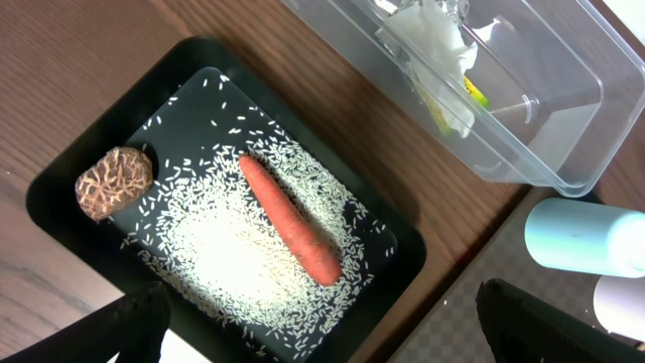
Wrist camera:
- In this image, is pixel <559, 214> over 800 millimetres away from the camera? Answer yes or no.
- no
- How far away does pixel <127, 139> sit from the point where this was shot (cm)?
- about 27.6 centimetres
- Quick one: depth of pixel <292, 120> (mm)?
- about 288 millimetres
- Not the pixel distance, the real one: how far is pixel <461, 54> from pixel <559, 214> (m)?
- about 0.188 metres
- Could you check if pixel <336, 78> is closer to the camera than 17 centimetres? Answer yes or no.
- no
